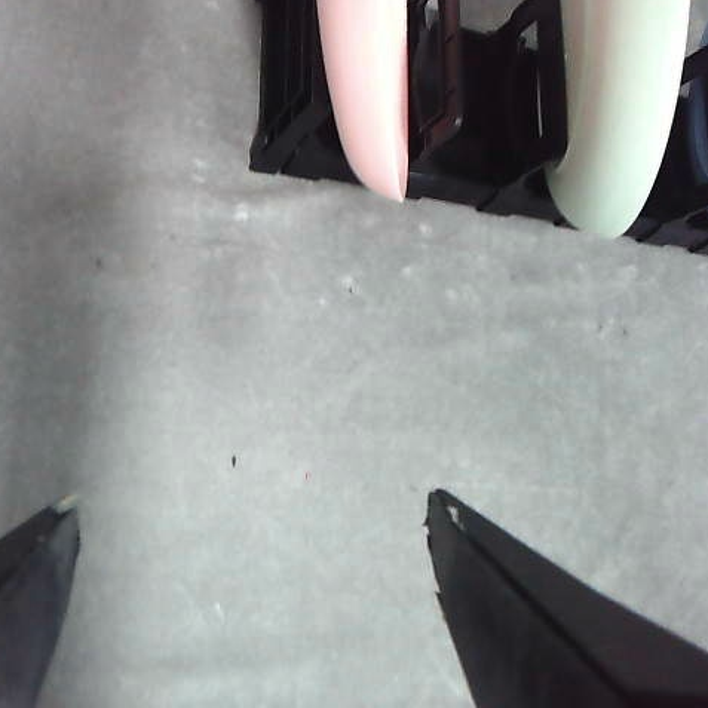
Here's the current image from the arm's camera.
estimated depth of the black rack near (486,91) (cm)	43.4
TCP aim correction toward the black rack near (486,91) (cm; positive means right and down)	(+14.7, -7.6)
